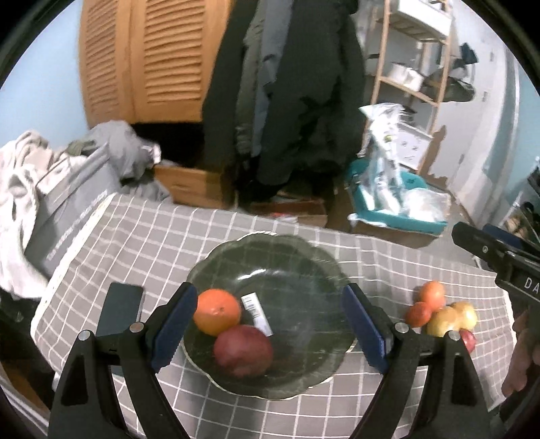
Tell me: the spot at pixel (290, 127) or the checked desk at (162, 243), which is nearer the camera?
checked desk at (162, 243)
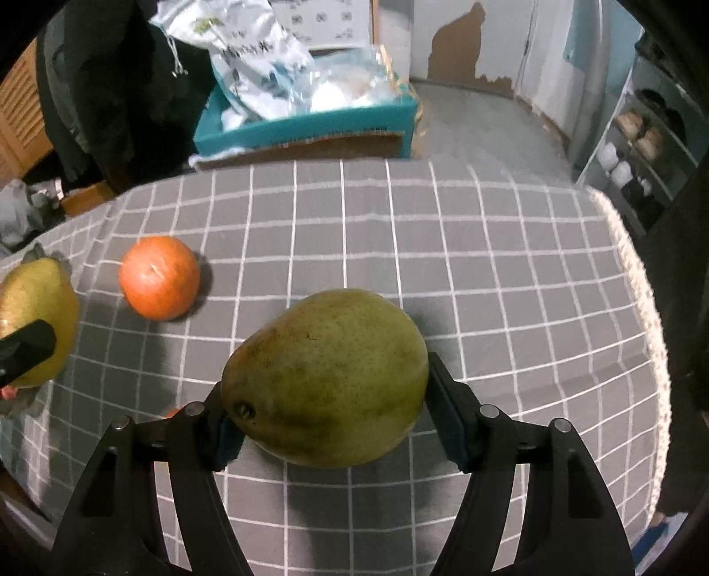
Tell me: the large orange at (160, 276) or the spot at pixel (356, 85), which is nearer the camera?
large orange at (160, 276)
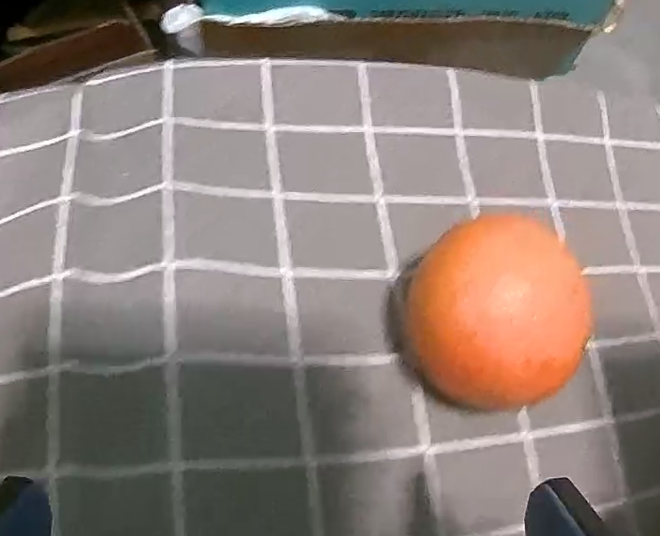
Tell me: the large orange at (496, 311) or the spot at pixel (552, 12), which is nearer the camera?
large orange at (496, 311)
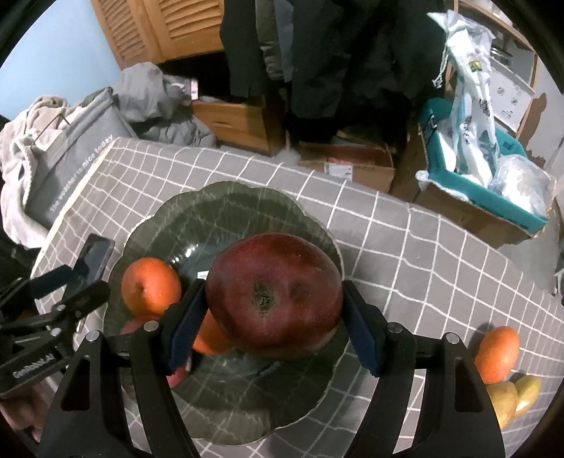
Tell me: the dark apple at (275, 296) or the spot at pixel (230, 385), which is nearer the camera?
dark apple at (275, 296)
